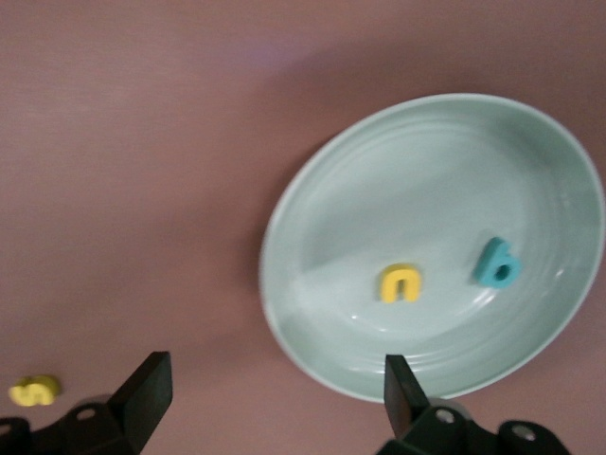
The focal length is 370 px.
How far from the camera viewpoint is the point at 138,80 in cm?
18.4

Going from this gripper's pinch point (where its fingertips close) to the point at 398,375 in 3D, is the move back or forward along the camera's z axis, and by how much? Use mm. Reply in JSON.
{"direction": "back", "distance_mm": 36}

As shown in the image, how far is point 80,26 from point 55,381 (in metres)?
0.229

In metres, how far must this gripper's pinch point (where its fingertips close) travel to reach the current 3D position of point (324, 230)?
0.083

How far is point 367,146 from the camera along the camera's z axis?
195 millimetres

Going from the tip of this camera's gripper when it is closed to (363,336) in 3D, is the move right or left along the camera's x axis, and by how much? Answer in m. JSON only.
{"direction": "right", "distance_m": 0.050}

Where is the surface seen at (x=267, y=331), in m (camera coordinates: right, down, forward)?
(-0.026, 0.069, 0.249)

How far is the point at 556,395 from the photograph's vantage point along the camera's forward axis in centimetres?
29.0

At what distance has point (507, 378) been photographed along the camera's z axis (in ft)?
0.918

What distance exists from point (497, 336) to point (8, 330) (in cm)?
32.5

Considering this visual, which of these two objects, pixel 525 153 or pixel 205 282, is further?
pixel 205 282

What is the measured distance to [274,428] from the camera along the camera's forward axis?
0.285m

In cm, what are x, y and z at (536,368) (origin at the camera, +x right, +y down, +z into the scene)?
(17.7, 10.6, 27.7)

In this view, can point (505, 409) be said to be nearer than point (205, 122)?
No

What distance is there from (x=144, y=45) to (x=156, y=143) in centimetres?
4.8

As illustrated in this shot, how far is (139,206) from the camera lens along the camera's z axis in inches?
8.27

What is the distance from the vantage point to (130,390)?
0.391ft

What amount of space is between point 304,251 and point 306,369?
7.4 cm

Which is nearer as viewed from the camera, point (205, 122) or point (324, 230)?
point (205, 122)

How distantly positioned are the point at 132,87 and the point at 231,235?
3.72 inches

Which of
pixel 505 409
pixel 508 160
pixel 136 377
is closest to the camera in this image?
pixel 136 377

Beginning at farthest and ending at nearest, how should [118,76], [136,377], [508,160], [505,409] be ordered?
1. [505,409]
2. [508,160]
3. [118,76]
4. [136,377]

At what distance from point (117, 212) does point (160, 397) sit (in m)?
0.116

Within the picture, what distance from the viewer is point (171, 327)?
0.797 ft

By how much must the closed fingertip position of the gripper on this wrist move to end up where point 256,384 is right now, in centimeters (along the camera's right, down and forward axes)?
(-2.5, 5.4, 10.3)

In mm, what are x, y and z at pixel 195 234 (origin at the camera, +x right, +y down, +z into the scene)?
(-66, 3, 219)

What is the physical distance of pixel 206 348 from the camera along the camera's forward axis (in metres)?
0.251
